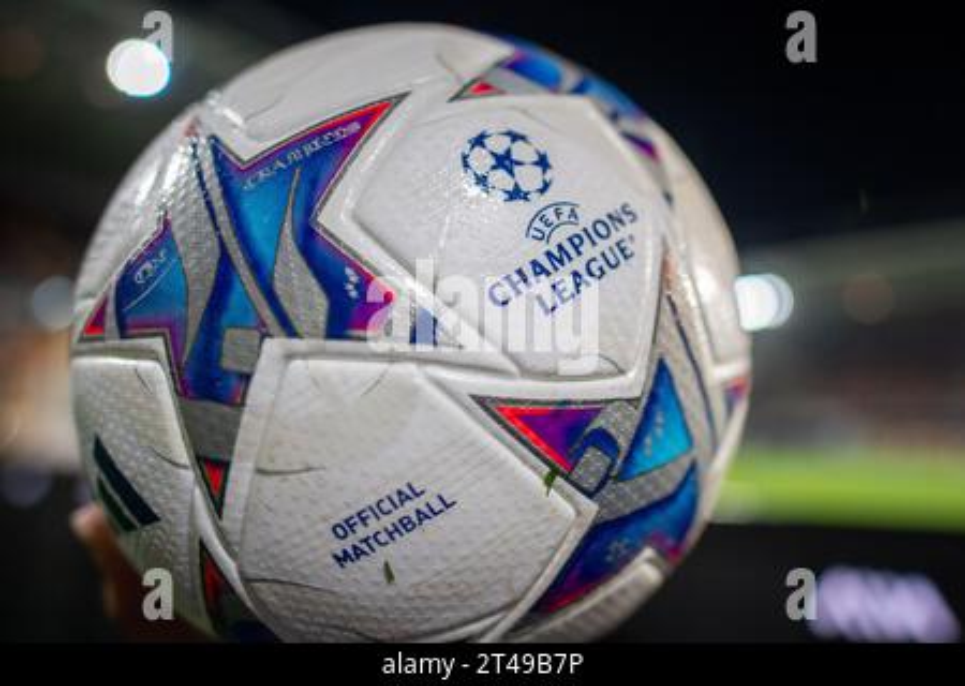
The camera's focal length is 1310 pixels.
The true width of the soccer ball at column 412, row 348 is twenty-two centimetres.
The image puts the soccer ball at column 412, row 348 at a depth of forty-one centimetres.
